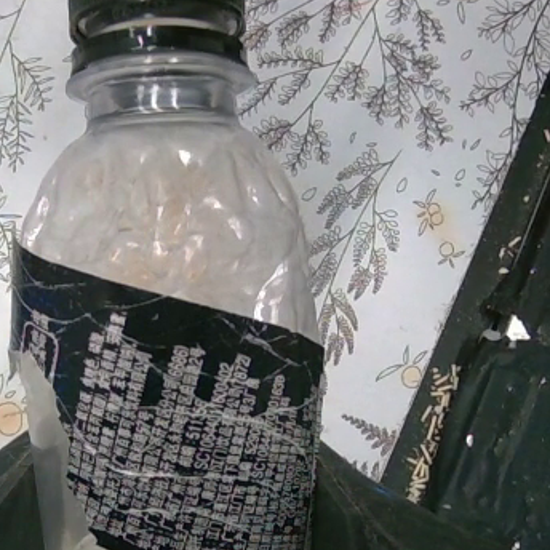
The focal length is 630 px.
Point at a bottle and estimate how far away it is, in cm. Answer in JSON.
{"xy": [168, 352], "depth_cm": 8.7}
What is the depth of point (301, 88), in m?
0.249
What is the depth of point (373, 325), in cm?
24.2
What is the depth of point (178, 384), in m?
0.088
